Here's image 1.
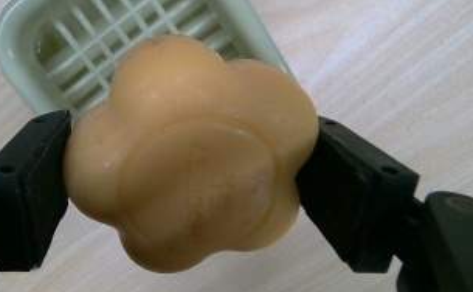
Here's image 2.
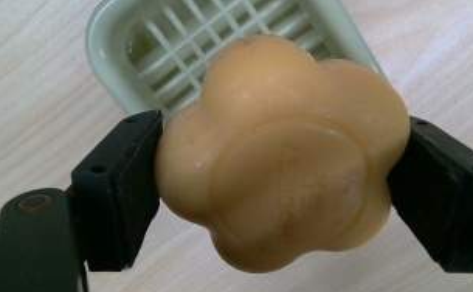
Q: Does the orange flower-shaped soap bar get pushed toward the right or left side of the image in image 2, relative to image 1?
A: right
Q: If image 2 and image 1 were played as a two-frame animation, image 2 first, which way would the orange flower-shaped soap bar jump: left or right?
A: left
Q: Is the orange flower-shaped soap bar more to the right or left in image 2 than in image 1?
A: right
